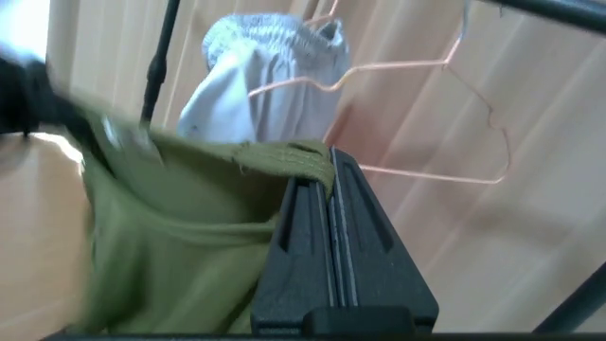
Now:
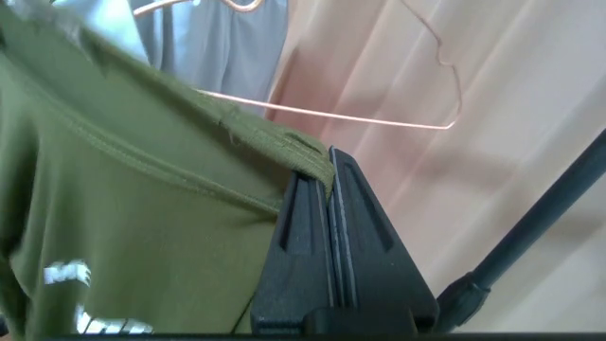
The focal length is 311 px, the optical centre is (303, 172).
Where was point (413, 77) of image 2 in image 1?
[462, 134]
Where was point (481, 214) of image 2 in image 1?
[536, 272]
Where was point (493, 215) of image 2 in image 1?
[550, 274]
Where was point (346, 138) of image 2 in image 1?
[392, 189]
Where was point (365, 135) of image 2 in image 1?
[412, 188]
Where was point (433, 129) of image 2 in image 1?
[482, 184]
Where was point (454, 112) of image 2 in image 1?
[503, 168]
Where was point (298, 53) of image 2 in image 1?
[352, 108]
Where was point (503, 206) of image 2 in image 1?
[561, 266]
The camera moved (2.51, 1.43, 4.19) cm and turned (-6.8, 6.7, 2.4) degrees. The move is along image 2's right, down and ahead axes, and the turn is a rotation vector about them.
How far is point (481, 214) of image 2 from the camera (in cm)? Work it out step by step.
Same point in image 1: (536, 272)
Lens distortion: small
Without the rotation = (536, 272) rotated by (6.8, -6.7, -2.4) degrees = (481, 219)
Parallax in y = 219 - 214 = 5 px, too small to triangulate
Depth by eye ≈ 47.8 cm
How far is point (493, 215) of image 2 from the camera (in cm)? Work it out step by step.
Same point in image 1: (550, 274)
Lens distortion: small
Without the rotation = (550, 274) rotated by (6.8, -6.7, -2.4) degrees = (493, 220)
Parallax in y = 220 - 215 = 5 px, too small to triangulate
Depth by eye ≈ 47.4 cm
